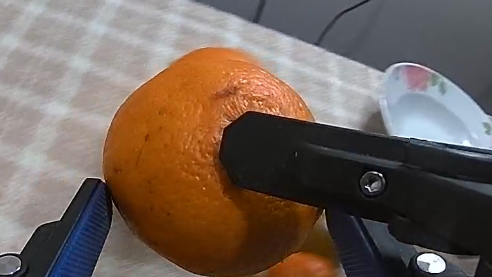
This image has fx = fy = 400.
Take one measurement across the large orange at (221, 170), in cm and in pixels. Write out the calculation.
Physical size ≈ 6.6 cm
Endpoints: (152, 78), (286, 257)
Apparent size = √((286 − 152)² + (257 − 78)²) = 224 px
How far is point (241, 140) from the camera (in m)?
0.10
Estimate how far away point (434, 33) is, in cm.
55.7
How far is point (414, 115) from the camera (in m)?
0.33
